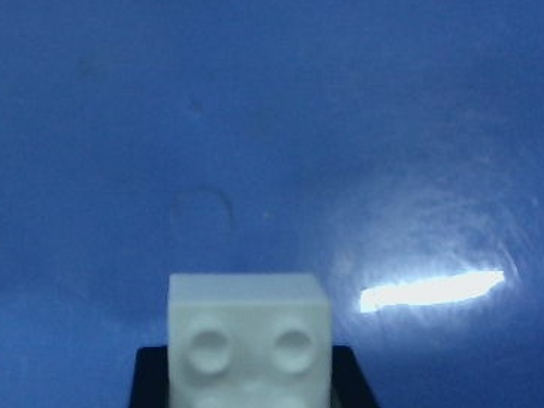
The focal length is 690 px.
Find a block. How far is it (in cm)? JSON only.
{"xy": [248, 334], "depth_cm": 14.3}
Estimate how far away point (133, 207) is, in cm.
17.5
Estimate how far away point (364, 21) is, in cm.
17.3
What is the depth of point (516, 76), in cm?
17.5
